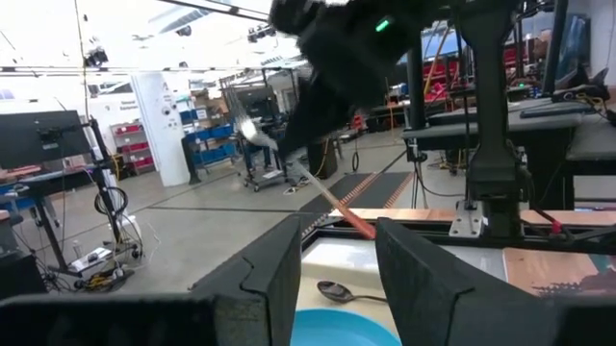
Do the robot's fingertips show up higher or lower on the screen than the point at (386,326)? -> higher
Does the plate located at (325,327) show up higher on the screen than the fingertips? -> no
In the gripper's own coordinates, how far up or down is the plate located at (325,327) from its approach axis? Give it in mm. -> 259 down
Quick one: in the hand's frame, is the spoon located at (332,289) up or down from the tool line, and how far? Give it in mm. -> 267 down
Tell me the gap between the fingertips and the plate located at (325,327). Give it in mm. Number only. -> 331
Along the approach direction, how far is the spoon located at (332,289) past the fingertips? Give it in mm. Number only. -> 286
